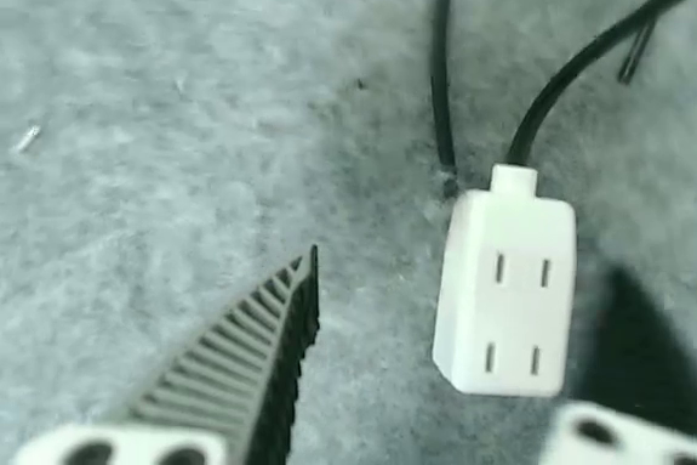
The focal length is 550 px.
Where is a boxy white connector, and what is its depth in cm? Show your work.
Position in the image: (510, 249)
Opposite edges: (494, 393), (521, 168)
Span in the image = √((521 - 494)² + (393 - 168)²) = 227 px
True span ≈ 5.5 cm
Distance from the camera = focal length × true span / span in the image = 550 × 5.5 / 227 = 13.3 cm
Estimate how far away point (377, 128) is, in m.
0.146
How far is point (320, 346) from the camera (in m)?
0.153
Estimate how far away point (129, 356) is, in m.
0.151
